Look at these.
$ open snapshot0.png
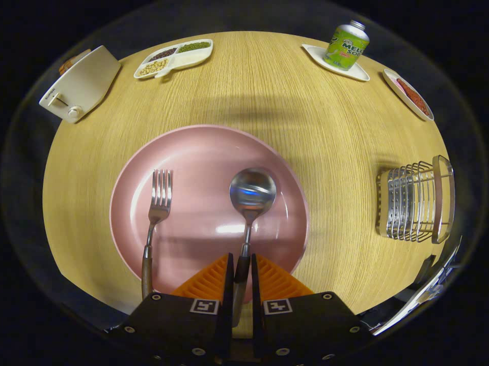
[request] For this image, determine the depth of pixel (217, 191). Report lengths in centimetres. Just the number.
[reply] 17.5
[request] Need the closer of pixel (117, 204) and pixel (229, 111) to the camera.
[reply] pixel (117, 204)
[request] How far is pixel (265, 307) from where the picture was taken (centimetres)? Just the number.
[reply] 5.8
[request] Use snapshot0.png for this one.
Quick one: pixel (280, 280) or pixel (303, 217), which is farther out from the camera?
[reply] pixel (303, 217)
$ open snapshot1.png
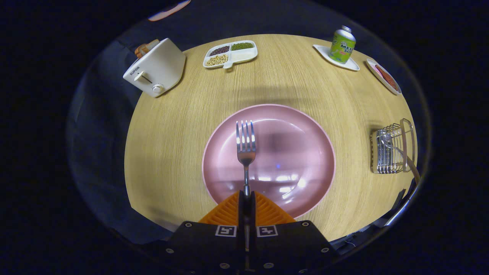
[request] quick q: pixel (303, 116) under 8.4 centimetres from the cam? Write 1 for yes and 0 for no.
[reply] 0
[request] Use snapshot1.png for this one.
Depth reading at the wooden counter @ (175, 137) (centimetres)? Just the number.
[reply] 25.0
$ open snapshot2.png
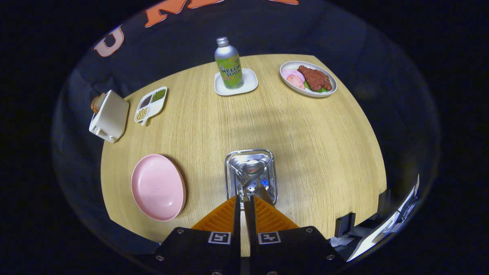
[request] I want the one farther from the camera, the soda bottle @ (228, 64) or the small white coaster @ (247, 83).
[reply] small white coaster
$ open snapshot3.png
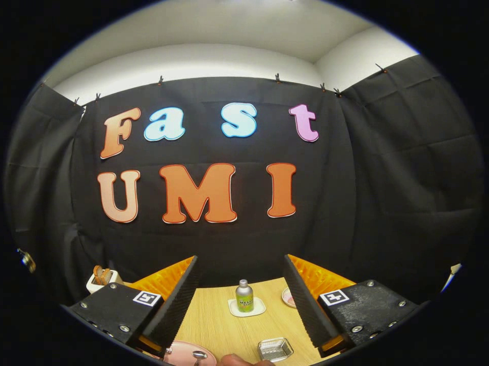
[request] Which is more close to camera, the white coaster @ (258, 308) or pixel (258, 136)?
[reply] white coaster @ (258, 308)
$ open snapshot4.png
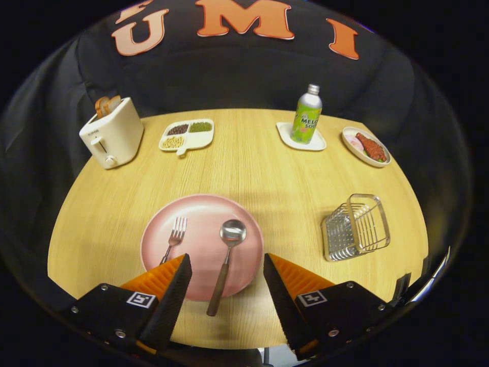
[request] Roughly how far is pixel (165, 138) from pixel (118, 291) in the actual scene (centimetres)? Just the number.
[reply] 47.4
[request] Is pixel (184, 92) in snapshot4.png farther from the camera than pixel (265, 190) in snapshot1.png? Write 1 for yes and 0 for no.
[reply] 1
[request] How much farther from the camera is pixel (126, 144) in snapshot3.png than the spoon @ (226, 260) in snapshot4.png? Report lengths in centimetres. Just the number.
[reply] 43.7
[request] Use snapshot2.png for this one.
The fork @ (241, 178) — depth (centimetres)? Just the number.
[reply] 26.9
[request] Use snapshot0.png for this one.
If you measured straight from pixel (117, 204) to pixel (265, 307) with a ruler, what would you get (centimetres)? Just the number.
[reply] 18.4
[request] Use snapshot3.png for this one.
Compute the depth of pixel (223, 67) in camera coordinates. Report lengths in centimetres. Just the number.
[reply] 96.2
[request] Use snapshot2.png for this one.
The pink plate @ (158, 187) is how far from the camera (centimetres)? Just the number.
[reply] 27.9
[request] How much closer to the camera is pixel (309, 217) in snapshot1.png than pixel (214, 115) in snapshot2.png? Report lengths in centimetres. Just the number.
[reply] 18.5
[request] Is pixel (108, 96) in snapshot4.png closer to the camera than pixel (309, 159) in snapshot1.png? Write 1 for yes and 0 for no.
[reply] 0
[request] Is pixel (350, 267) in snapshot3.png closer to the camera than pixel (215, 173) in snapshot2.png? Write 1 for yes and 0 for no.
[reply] 0
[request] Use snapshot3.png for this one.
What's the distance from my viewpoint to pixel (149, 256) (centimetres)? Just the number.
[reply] 66.4
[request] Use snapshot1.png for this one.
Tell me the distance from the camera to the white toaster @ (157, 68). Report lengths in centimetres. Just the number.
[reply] 17.9
